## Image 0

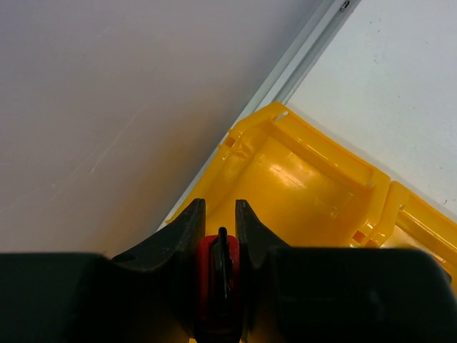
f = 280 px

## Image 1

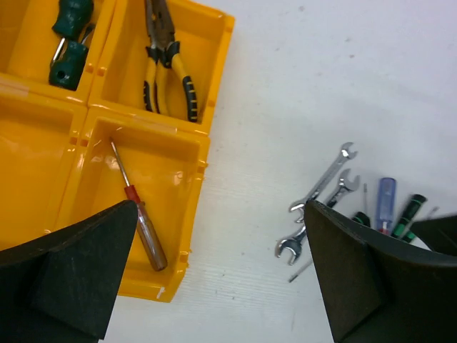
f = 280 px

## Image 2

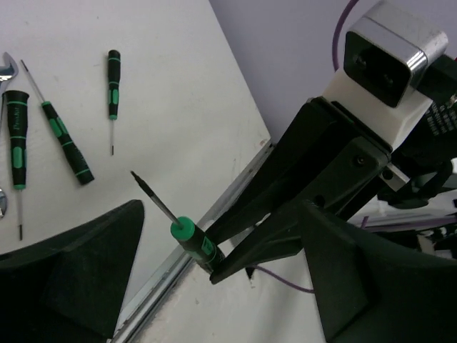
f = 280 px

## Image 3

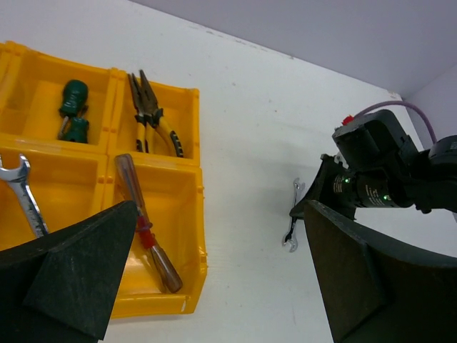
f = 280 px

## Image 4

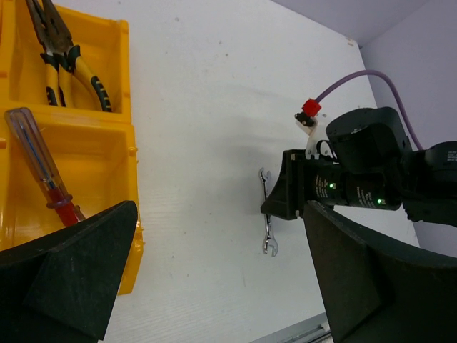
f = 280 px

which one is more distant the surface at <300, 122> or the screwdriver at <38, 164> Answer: The surface at <300, 122>.
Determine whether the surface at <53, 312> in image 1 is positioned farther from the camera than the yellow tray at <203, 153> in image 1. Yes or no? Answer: no
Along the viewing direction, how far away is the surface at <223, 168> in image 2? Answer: Estimated at 21.6 in.
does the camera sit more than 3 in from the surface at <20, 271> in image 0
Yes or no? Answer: no
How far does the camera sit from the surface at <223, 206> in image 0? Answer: Somewhere near 10.8 in.
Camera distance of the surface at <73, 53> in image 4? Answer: It's 12.3 in away.
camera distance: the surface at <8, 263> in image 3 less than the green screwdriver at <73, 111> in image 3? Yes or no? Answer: yes
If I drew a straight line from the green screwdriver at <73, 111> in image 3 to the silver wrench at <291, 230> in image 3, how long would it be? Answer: Around 15.4 in, point to point.
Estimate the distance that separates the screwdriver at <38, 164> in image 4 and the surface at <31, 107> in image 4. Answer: Around 2.1 in.
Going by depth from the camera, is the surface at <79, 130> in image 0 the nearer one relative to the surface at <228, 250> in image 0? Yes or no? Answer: no
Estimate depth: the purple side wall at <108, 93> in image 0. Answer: The purple side wall at <108, 93> in image 0 sits about 5.6 in away.
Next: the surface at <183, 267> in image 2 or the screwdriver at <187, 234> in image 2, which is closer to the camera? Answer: Pretty sure it's the screwdriver at <187, 234> in image 2.
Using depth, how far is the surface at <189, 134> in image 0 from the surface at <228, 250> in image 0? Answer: Looks like 6.4 in.
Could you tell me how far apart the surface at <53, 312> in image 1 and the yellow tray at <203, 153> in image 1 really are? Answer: It comes to 8.3 in.
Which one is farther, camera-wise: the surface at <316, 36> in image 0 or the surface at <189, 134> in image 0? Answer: It's the surface at <316, 36> in image 0.
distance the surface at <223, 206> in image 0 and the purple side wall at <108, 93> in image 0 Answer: approx 6.4 in
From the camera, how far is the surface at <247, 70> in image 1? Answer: The surface at <247, 70> in image 1 sits about 15.3 in away.
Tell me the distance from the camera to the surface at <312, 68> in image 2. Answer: 26.2 in.
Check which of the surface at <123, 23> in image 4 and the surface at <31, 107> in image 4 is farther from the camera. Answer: The surface at <123, 23> in image 4.
